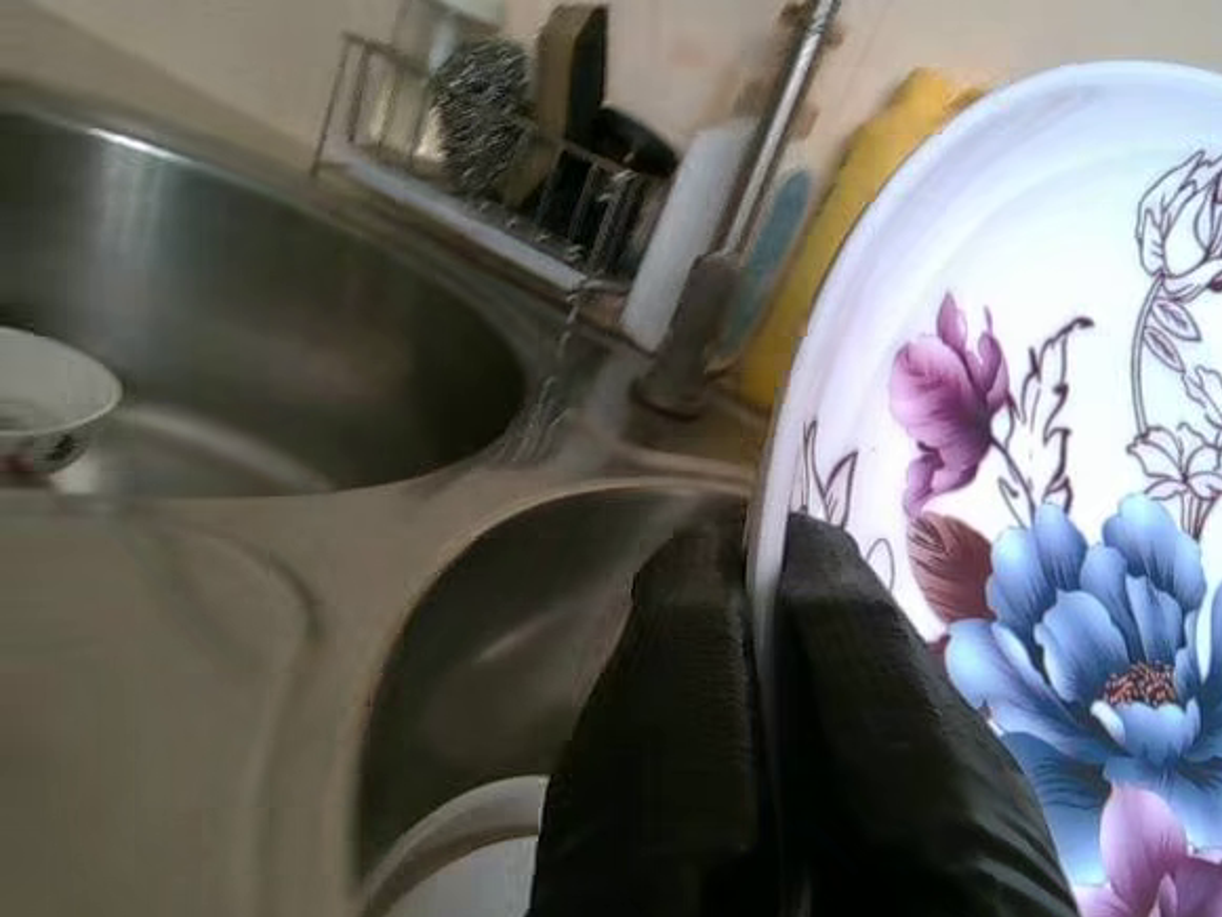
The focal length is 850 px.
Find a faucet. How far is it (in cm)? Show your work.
Location: (676, 383)
Endpoints: (663, 410), (825, 45)
Span in pixels = sqrt((825 - 663)^2 + (410 - 45)^2) = 399 px
Physical span ≈ 17.2 cm
Depth = focal length * physical span / span in pixels = 850 * 17.2 / 399 = 36.6 cm
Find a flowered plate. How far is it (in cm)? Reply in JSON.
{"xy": [1063, 409], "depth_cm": 13.8}
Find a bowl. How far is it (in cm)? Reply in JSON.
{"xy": [57, 394], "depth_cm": 44.0}
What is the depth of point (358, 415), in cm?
48.1
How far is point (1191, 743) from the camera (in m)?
0.134
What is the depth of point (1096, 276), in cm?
13.8
